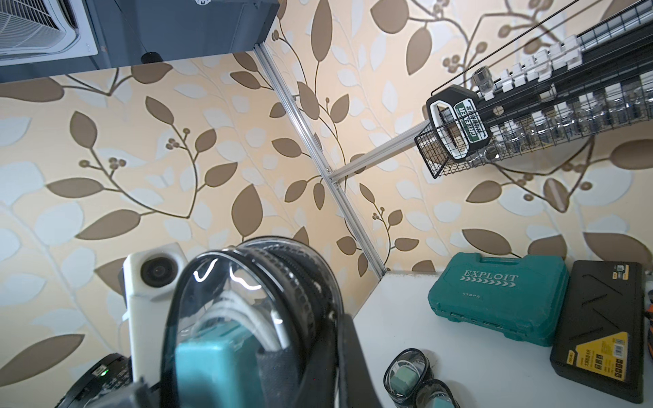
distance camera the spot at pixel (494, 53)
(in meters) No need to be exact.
0.44 meters
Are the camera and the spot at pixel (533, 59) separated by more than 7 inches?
Yes
